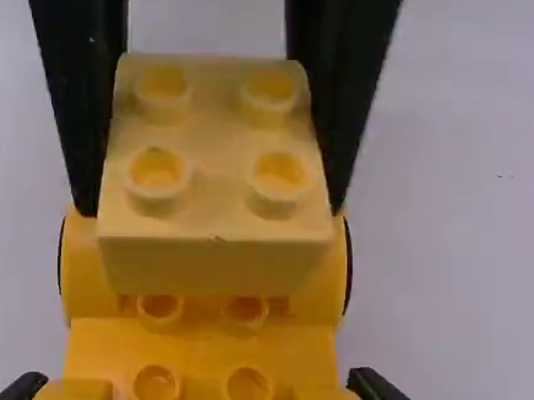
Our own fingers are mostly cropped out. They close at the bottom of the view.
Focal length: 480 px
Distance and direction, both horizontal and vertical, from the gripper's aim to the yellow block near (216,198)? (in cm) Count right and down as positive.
0.2, -4.6

